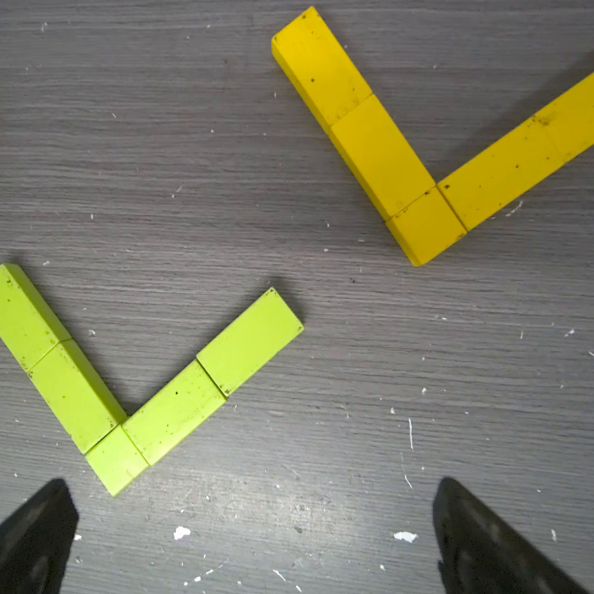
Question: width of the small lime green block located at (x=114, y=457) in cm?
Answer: 2.9 cm

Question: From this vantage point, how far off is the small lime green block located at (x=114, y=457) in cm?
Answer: 22.4 cm

